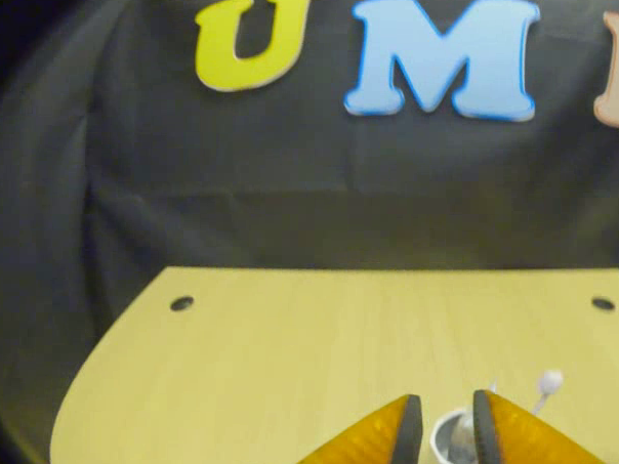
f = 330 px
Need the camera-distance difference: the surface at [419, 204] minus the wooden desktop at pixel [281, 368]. The gap is 0.242 m.
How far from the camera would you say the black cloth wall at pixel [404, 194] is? Roughly 0.666 m from the viewpoint.
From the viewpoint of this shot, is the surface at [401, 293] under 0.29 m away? no
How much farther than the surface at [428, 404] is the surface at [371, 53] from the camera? Around 0.229 m, I think.
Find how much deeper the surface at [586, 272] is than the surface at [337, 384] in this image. The surface at [586, 272] sits 0.114 m further back.
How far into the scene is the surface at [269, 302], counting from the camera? Roughly 0.568 m.
